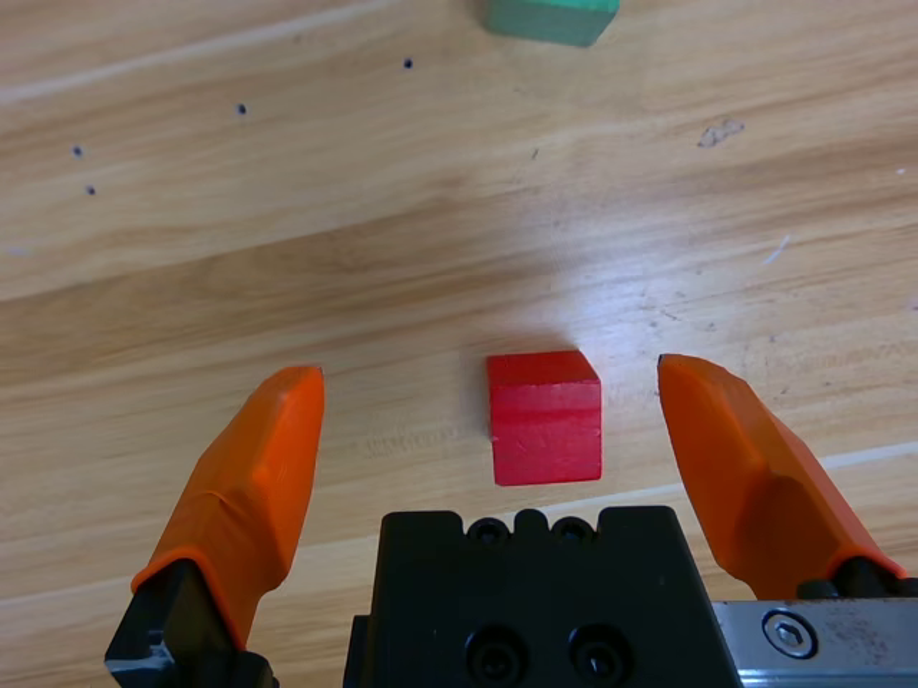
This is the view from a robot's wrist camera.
1. Would a 8.4 cm slot accommodate the red block widthwise? True or false?
true
